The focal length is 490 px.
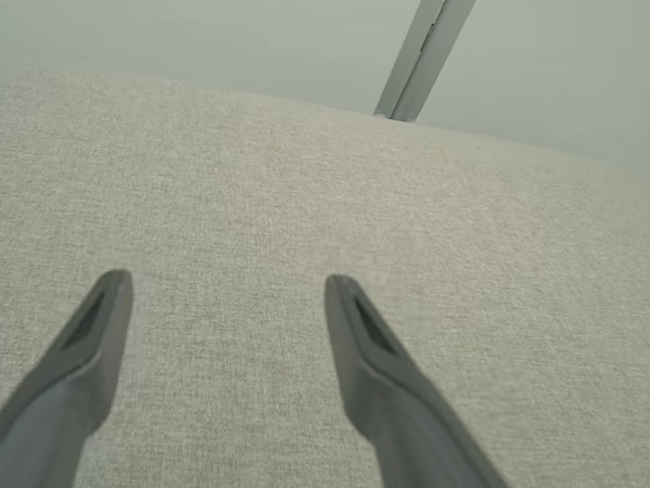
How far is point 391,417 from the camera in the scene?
0.08 metres

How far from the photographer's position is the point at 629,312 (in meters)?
0.32

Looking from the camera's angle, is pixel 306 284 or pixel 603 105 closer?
pixel 306 284

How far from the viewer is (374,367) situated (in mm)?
83

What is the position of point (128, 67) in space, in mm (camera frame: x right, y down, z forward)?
(-276, -255, 655)

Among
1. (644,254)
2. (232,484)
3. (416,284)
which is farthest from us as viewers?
(644,254)

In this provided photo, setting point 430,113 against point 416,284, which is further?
point 430,113

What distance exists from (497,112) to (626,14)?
19.9 centimetres

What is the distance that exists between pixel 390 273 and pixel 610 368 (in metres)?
0.12

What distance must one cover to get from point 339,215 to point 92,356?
0.24 m

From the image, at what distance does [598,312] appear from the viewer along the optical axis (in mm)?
312

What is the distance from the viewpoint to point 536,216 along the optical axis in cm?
38.2

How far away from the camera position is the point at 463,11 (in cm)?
71.9

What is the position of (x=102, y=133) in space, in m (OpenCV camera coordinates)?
(-0.144, -0.074, 0.298)

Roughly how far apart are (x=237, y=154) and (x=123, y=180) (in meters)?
0.08

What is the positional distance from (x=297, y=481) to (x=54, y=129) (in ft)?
0.84

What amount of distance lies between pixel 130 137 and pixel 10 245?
123 millimetres

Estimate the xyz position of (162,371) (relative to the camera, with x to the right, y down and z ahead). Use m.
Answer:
(-0.066, 0.052, 0.188)

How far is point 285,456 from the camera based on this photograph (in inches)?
7.23

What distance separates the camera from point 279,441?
18.7cm

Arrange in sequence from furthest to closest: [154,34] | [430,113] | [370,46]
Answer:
[430,113], [370,46], [154,34]

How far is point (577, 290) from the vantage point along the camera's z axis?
32.2 centimetres

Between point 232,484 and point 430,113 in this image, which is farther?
point 430,113
